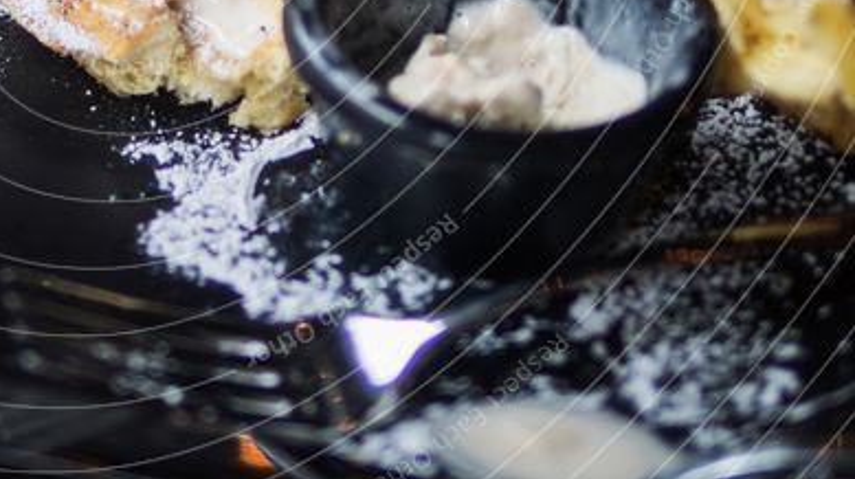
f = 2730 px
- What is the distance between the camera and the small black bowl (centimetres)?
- 51.8 centimetres
